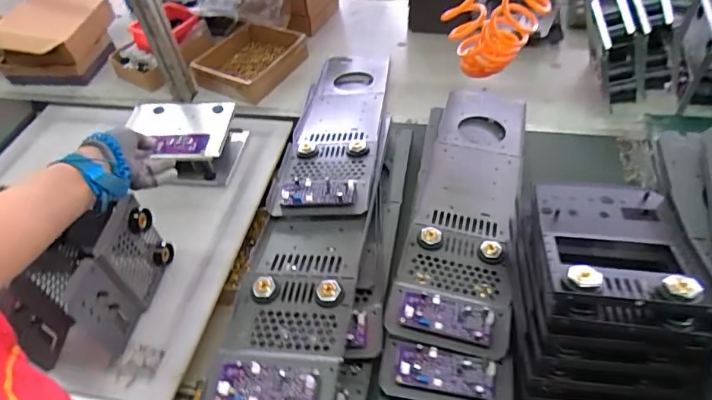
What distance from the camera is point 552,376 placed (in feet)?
1.623

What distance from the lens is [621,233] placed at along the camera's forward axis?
0.530 meters

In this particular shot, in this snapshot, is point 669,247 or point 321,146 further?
point 321,146

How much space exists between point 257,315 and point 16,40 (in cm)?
98.3

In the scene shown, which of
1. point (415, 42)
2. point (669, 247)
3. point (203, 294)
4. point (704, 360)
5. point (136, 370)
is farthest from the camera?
point (415, 42)

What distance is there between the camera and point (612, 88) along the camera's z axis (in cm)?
91.7

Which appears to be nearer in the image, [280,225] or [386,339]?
[386,339]

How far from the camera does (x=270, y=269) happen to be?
67.1cm

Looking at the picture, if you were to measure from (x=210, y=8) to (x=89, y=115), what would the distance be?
1.253ft

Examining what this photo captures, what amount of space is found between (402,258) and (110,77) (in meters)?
0.902

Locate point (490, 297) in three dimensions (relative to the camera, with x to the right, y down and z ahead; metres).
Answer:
(0.180, 0.130, 0.636)

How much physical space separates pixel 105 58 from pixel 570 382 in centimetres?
119.9

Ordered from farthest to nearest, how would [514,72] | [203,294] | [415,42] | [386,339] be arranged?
[415,42] > [514,72] > [203,294] > [386,339]

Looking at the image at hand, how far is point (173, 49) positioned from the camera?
1.026 meters

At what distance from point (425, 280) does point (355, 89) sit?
1.771 feet

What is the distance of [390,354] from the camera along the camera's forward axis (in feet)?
1.915

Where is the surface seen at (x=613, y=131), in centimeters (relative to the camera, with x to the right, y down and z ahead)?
(47.8, -12.6, 88.6)

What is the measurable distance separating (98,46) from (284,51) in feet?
1.461

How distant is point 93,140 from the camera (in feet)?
1.933

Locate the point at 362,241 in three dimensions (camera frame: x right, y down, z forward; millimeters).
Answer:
(10, 60, 694)

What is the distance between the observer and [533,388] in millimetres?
505

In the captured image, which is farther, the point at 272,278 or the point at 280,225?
the point at 280,225

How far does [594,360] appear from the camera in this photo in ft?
1.566
